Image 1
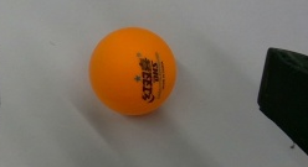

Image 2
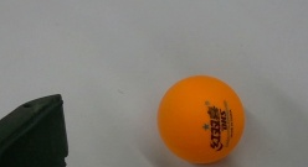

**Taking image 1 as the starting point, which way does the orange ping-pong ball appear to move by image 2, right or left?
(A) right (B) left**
(A)

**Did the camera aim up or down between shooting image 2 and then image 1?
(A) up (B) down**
(B)

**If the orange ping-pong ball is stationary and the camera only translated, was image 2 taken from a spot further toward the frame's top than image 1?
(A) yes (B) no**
(A)

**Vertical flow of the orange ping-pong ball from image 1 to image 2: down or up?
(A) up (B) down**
(B)

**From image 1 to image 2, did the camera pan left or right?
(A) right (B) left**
(B)

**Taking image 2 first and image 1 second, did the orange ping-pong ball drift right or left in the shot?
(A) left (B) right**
(A)

